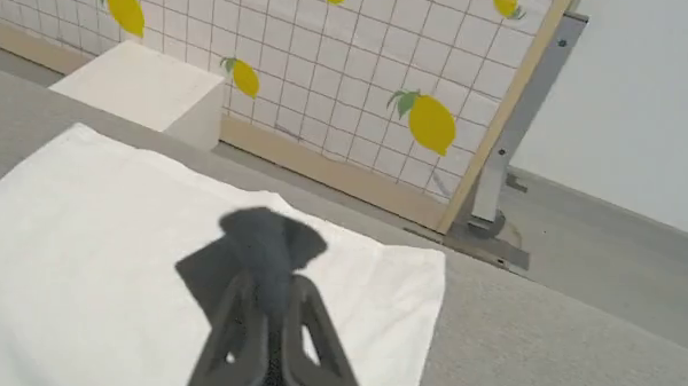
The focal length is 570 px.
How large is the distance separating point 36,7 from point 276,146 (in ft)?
1.802

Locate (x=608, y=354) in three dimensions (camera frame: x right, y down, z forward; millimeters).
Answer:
(195, 122, 446)

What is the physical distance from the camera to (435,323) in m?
0.410

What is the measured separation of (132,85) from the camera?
0.911m

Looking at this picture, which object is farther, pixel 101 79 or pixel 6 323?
pixel 101 79

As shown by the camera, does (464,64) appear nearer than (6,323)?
No

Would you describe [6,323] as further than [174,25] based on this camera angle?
No

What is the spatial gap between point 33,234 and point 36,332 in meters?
0.083

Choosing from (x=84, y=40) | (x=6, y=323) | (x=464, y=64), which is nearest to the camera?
(x=6, y=323)

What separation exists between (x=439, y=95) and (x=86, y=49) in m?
0.678

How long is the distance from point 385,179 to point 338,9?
0.292 meters

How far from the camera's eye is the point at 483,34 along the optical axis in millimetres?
808

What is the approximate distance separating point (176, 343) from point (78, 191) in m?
0.157

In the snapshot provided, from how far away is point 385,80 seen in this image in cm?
89.1

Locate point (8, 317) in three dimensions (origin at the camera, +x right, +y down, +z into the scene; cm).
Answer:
(-20.7, 7.7, 31.6)

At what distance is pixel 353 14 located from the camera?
849 mm

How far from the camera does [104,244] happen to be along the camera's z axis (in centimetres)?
37.8

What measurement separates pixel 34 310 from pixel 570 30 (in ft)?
2.760

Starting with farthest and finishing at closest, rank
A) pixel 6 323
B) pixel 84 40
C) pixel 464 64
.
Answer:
1. pixel 84 40
2. pixel 464 64
3. pixel 6 323

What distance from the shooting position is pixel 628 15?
2.932 ft

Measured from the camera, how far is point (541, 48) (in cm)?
79.7

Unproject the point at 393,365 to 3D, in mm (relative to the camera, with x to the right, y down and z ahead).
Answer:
(32, 113, 368)

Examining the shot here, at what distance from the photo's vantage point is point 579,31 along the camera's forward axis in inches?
35.85
